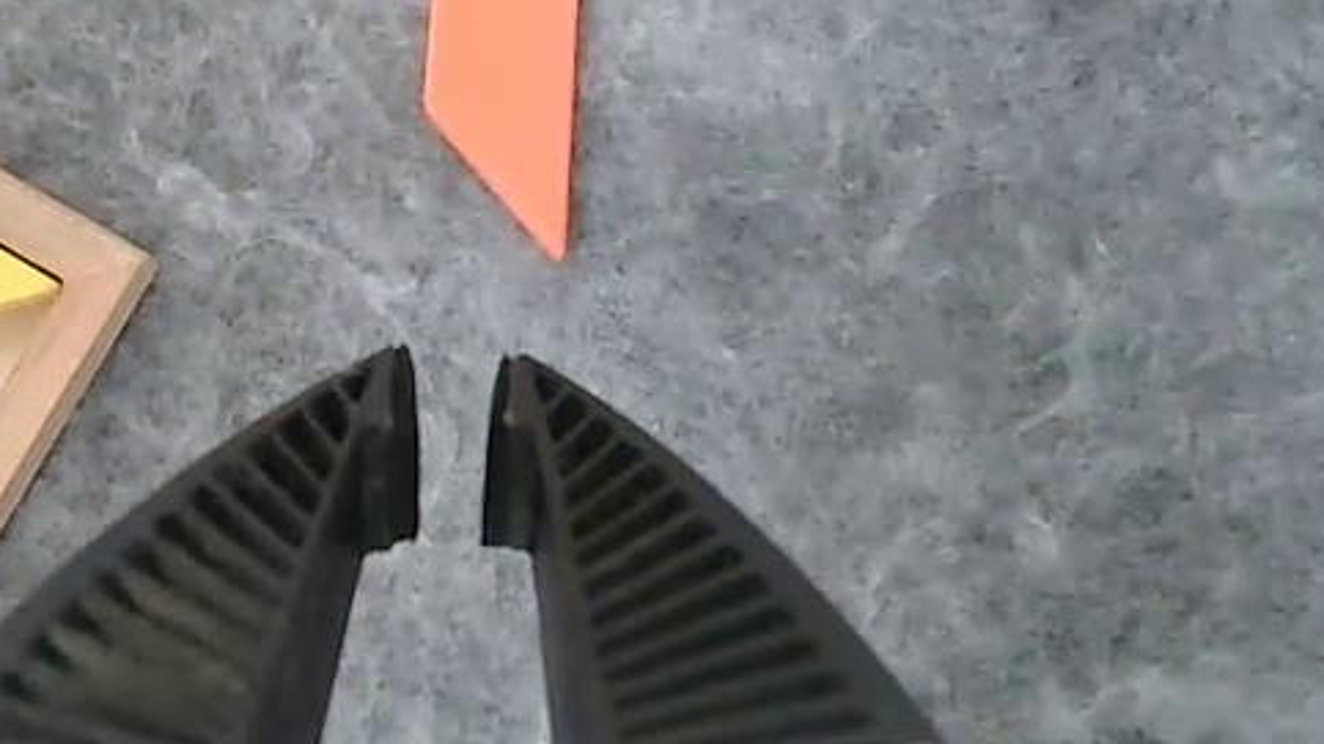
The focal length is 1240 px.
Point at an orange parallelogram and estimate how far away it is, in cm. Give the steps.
Pixel: (506, 50)
Edge pixels: (424, 47), (580, 56)
Apparent size = √((580 − 424)² + (56 − 47)²) = 156 px
Physical size ≈ 2.7 cm
Depth = focal length × physical size ÷ apparent size = 1240 × 2.7 ÷ 156 = 21.5 cm
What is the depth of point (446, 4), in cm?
21.2
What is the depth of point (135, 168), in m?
0.216
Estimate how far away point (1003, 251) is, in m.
0.210
